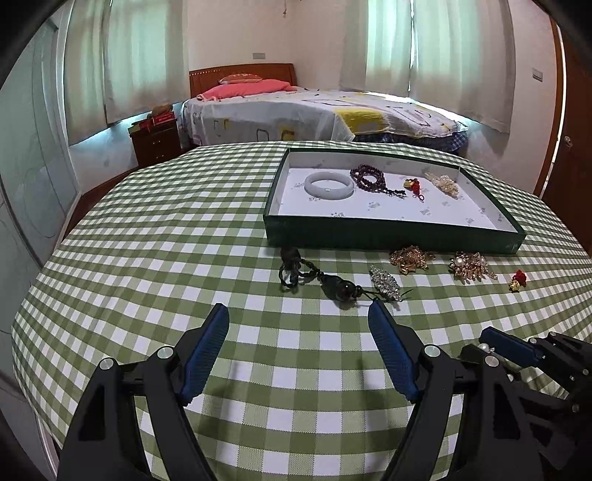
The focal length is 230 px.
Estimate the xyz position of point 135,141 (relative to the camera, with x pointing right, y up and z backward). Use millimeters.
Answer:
(-1435, 937, -1445)

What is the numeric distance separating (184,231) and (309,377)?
0.210 m

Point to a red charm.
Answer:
(413, 185)

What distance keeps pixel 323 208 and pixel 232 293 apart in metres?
0.151

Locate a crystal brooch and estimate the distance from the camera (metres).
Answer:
(442,183), 0.315 metres

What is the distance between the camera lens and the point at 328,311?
16.6 cm

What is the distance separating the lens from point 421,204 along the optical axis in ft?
0.928

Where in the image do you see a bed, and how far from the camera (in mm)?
(315, 111), 621 mm

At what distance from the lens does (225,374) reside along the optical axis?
0.125 metres

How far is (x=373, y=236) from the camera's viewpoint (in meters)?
0.203

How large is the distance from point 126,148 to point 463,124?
3.056m

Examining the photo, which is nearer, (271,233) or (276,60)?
(271,233)

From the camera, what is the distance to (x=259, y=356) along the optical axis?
138mm

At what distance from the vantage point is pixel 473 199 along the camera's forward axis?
30.0cm

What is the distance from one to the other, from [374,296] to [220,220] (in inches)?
7.48

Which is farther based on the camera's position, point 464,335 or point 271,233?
point 271,233

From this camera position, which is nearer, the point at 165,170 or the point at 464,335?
the point at 464,335

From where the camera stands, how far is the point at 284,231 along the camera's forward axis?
0.676 feet

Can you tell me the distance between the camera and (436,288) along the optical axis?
0.176 metres

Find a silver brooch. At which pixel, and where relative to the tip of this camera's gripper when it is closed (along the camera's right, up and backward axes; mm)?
(386, 283), offset (71, 6, -43)

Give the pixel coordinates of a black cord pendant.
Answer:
[336,286]

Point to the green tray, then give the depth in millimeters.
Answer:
(389, 233), 198 millimeters

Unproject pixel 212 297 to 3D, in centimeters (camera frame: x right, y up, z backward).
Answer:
(-7.1, -4.1, -17.4)
